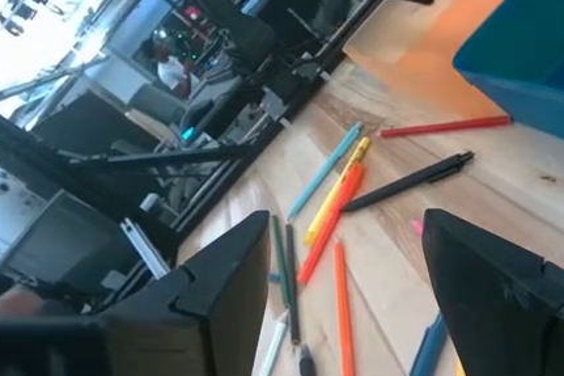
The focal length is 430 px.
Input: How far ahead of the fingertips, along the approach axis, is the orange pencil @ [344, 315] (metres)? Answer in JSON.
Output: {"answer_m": 0.167}
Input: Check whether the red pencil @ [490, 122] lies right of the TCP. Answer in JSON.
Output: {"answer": true}
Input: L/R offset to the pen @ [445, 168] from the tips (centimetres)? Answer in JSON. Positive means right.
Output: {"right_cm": 10.1}
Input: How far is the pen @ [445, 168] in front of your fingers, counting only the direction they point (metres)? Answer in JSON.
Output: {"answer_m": 0.222}
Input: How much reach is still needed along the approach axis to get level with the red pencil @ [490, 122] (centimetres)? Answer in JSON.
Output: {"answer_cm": 23.3}
